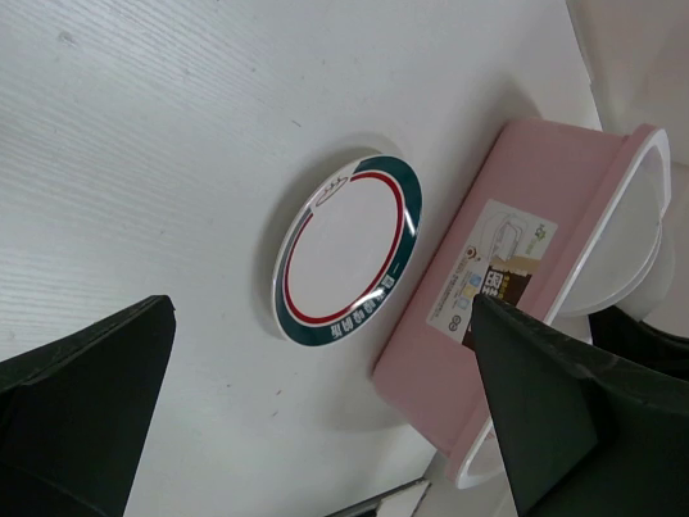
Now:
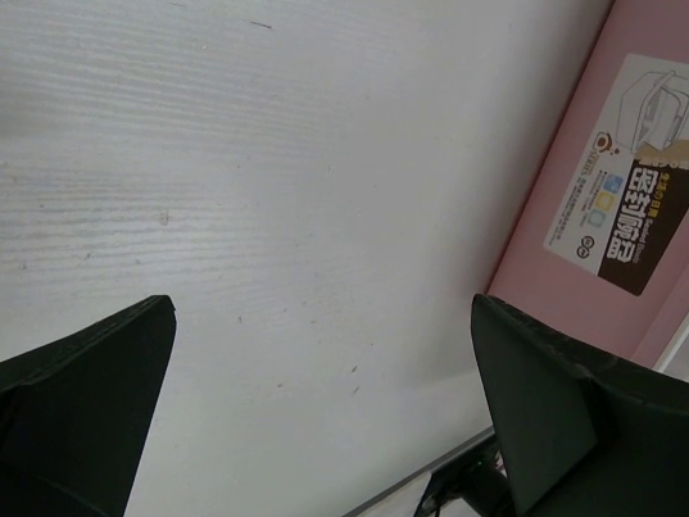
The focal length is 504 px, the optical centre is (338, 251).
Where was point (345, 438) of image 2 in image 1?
[256, 461]
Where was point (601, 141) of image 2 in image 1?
[469, 251]
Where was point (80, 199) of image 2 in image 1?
[173, 194]
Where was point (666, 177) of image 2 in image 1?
[507, 279]
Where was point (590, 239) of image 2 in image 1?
[458, 317]
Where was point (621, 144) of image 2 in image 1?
[482, 254]
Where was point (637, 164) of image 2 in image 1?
[490, 269]
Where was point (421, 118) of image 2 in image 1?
[364, 206]
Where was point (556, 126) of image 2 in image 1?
[441, 239]
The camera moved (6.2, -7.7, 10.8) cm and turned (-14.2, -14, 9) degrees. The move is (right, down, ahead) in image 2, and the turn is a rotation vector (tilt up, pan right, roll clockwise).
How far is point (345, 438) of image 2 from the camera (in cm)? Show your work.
In image 1: (256, 461)
Lens distortion: small
Without the rotation = (256, 461) rotated by (14.2, 14, -9) degrees = (403, 325)
Shift in y = 325 - 438 = -113 px
Pixels from centre = 325 - 251 = 74 px
Depth = (focal length · move down - pixels from centre · move ahead) / shift = (504 · (-7.7) - 74 · 10.8) / (-113) = (-3880.8 - 799.2) / (-113) = -4680 / (-113) = 41.4 cm
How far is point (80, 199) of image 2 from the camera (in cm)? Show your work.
In image 1: (173, 194)
Lens distortion: small
Without the rotation = (173, 194) rotated by (14.2, 14, -9) degrees = (280, 85)
Shift in x = 280 - 80 = 200 px
Pixels from centre = 280 - 338 = -58 px
Depth = (focal length · move right - pixels from centre · move ahead) / shift = (504 · 6.2 - (-58) · 10.8) / 200 = (3124.8 - (-626.4)) / 200 = 3751.2 / 200 = 18.8 cm
